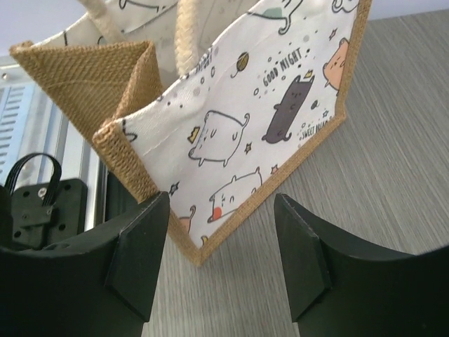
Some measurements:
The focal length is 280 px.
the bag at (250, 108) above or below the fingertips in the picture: above
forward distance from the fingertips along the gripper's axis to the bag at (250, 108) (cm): 6.4
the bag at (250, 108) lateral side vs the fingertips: right
